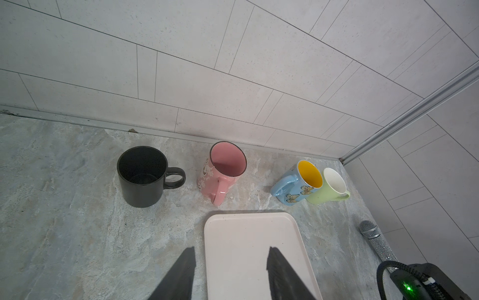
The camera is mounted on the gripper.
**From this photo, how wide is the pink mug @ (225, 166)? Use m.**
A grasp on the pink mug @ (225, 166) requires a jaw opening of about 0.072 m.

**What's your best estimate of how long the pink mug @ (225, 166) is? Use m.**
The longest visible dimension of the pink mug @ (225, 166) is 0.131 m.

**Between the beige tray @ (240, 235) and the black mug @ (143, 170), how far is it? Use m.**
The distance separating the black mug @ (143, 170) and the beige tray @ (240, 235) is roughly 0.258 m.

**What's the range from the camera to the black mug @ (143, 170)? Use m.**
The distance from the camera to the black mug @ (143, 170) comes out to 0.365 m.

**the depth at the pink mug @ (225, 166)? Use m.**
The depth of the pink mug @ (225, 166) is 0.419 m.

